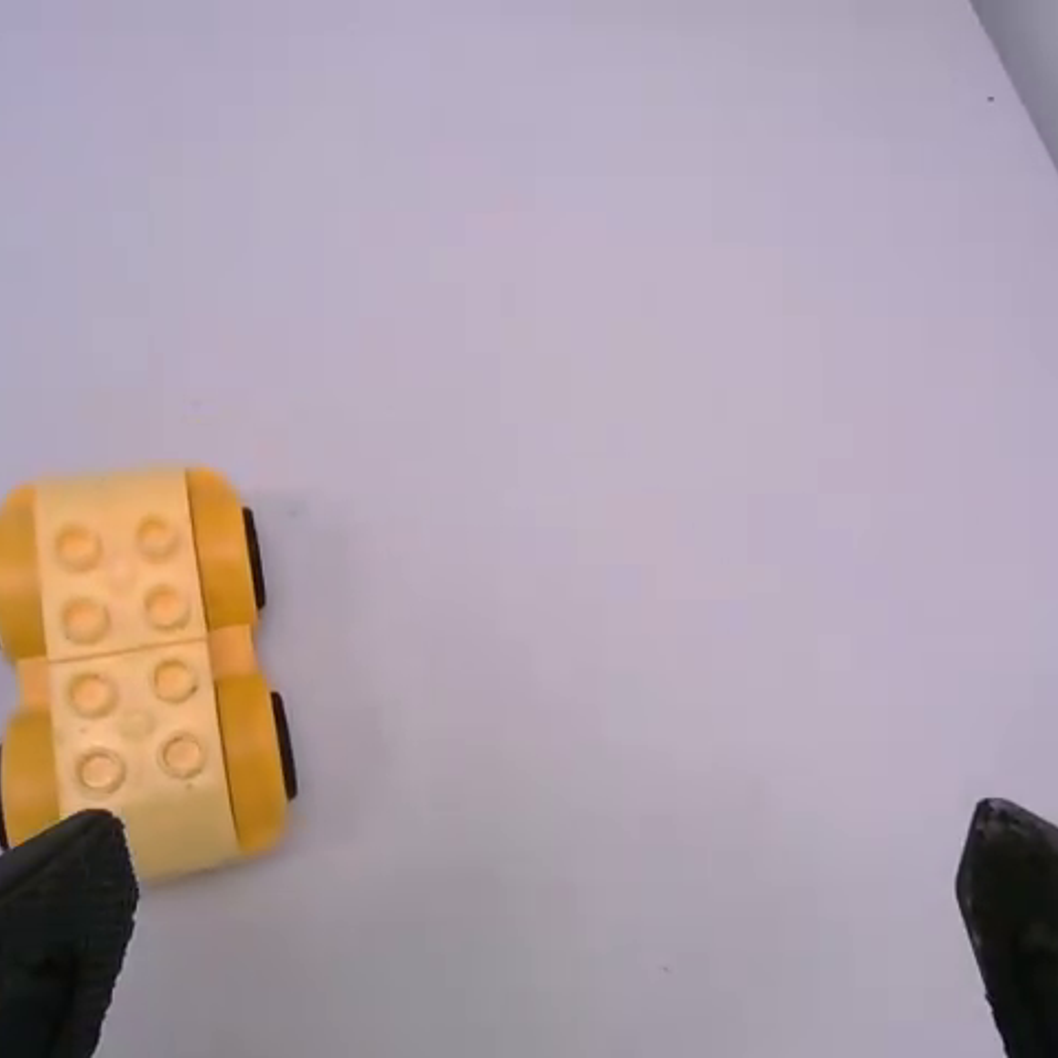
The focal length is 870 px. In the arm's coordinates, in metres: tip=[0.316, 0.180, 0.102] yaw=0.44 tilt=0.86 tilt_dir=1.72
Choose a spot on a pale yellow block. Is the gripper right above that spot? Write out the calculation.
Pale yellow block: at (131, 715)
Going straight down, the gripper lands at: (374, 861)
Offset right in the picture ≈ -0.057 m
Offset up in the picture ≈ 0.029 m
Picture right, in the arm's axes = (cos(yaw), sin(yaw)) = (cos(0.44), sin(0.44)) = (0.905, 0.426)
Picture up, in the arm's axes = (-sin(yaw), cos(yaw)) = (-0.426, 0.905)
Move = offset right × picture right + offset up × picture up = -0.057 × (0.905, 0.426) + 0.029 × (-0.426, 0.905) = (-0.064, 0.002) m
New position = tip + move = (0.316, 0.180) + (-0.064, 0.002) = (0.252, 0.182) m
Length of the move = √((-0.064)² + 0.002²) = 0.064 m
Lined up (within 0.02 m)? 0.064 ≥ 0.02, so no
